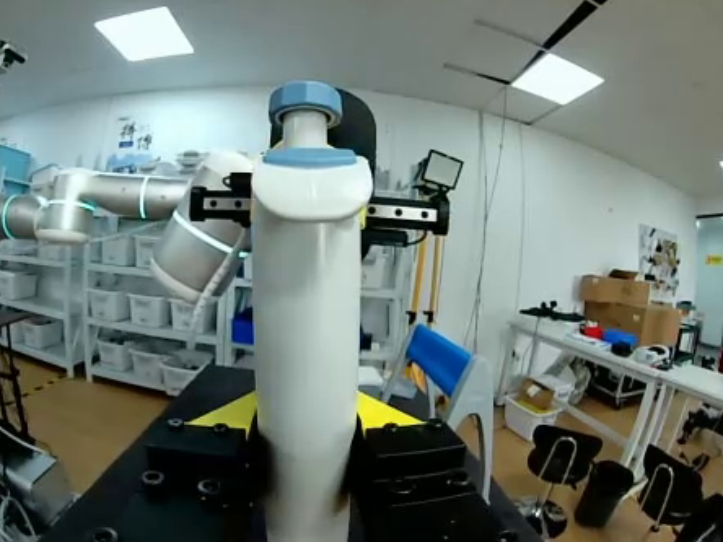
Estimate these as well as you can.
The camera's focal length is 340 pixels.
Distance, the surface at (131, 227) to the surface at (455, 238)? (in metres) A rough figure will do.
2.77 metres.

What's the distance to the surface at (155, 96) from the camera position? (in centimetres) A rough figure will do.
247 centimetres.

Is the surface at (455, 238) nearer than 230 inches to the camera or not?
Yes.

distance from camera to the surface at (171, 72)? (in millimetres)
2226 millimetres.

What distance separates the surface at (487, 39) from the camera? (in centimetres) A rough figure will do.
179 centimetres.

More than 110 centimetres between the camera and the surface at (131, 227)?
Yes.

